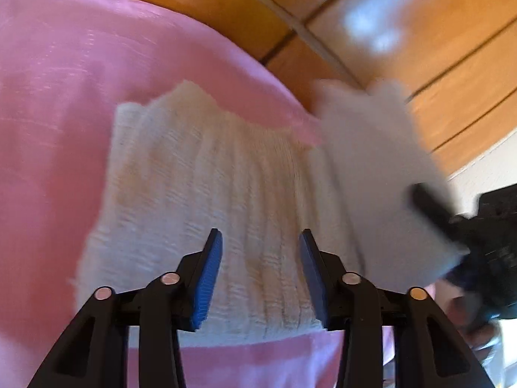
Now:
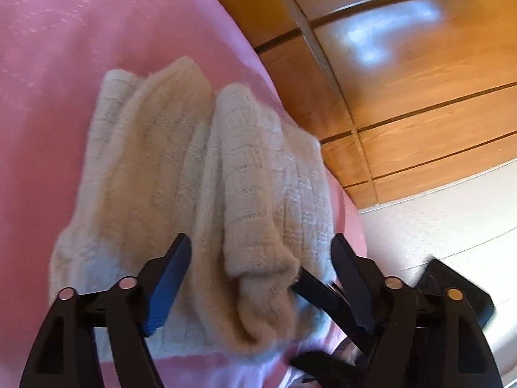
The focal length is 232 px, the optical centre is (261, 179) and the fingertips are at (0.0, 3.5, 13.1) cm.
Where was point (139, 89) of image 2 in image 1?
[144, 114]
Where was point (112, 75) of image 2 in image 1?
[121, 108]
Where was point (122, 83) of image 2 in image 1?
[131, 112]
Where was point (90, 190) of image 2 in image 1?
[109, 199]
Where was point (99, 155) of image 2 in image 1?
[116, 171]
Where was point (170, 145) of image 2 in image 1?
[180, 153]
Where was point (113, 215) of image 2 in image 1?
[129, 217]
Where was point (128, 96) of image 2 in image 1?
[136, 121]
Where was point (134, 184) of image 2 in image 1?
[152, 189]
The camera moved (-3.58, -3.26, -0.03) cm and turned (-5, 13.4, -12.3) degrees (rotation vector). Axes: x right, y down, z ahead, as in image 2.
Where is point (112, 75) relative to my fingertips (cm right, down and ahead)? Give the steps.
Match in image 1: (121, 108)
Lens distortion: too large to triangulate
Depth by eye ≈ 15.3 cm
Right of the camera ≈ -12.8 cm
Down from the camera ≈ -8.9 cm
Offset = (right, down, depth) - fingertips = (-12.8, -8.9, 15.3) - (0.0, 3.5, 13.1) = (-12.8, -12.4, 2.2) cm
Would closing now pinch that exact spot? no
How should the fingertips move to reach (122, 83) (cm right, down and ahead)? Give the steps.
Match in image 1: (131, 112)
Lens distortion: too large to triangulate
Depth by eye ≈ 15.8 cm
Right of the camera ≈ -11.8 cm
Down from the camera ≈ -8.2 cm
Offset = (right, down, depth) - fingertips = (-11.8, -8.2, 15.8) - (0.0, 3.5, 13.1) = (-11.8, -11.7, 2.7) cm
Would closing now pinch that exact spot? no
